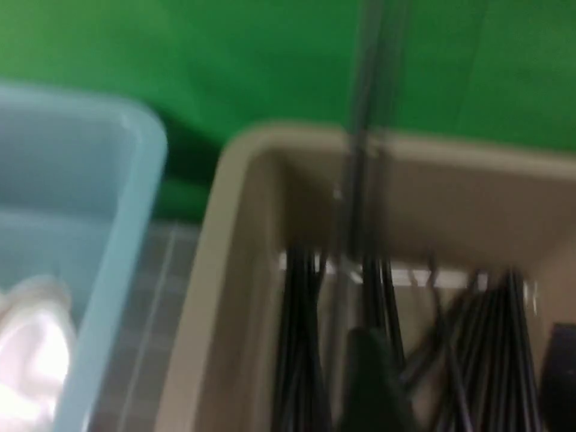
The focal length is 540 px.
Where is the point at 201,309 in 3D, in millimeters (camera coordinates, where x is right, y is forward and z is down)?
(-34, 213, 37)

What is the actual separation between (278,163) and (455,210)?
0.298ft

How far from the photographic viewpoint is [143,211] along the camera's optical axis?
0.758 feet

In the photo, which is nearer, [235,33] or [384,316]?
[235,33]

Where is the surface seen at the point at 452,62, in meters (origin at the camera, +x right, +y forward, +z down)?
(0.065, 0.222, -0.061)

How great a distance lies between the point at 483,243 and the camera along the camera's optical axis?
0.293 metres

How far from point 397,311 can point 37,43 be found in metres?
0.224

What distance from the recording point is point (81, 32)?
0.228 metres

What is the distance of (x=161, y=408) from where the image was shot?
19.3 centimetres

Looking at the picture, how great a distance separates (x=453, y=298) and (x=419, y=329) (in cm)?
2.9

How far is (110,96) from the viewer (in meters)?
0.260

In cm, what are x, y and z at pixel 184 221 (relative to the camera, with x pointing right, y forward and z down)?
(-6.2, 32.5, 0.3)

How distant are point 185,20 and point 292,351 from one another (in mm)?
171

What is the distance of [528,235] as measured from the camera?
0.281m

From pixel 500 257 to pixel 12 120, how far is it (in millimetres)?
262

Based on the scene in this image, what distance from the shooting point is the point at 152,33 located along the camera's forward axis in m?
0.225

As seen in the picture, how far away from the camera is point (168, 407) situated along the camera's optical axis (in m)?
0.194

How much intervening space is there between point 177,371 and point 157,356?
0.092m

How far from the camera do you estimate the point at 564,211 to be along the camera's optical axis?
262mm

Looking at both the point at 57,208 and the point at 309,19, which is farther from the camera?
the point at 57,208
